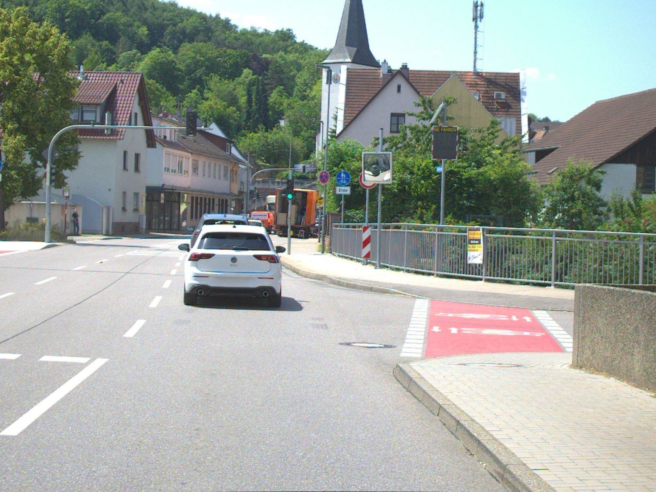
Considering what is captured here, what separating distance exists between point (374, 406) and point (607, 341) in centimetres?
329

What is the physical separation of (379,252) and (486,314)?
18723 millimetres

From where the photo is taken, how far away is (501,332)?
21850 millimetres

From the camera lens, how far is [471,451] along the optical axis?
9662 millimetres

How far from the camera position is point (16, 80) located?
2552 inches

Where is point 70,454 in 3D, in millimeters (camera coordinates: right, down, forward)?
(-1662, 1339, 9072)

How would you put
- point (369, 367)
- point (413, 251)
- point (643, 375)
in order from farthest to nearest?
point (413, 251)
point (369, 367)
point (643, 375)

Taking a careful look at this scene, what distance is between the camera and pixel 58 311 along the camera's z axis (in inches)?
872

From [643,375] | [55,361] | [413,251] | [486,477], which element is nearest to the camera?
[486,477]

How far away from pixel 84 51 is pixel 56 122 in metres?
4.10

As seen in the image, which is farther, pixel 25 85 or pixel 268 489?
pixel 25 85

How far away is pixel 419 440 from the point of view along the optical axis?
10.2 meters

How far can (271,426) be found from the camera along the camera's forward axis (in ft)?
34.6

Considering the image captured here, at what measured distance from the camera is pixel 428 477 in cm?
868

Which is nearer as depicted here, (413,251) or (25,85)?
(413,251)

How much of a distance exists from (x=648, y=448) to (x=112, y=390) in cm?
521

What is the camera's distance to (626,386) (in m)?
12.8

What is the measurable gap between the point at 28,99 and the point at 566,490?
194 ft

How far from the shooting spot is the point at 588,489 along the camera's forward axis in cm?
765

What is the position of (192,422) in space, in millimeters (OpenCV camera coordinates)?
(-1027, 1331, 10648)

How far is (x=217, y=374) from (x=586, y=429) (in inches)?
203

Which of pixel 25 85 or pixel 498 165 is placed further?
pixel 25 85

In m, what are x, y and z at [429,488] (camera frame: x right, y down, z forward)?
(0.60, 1.41, 8.22)
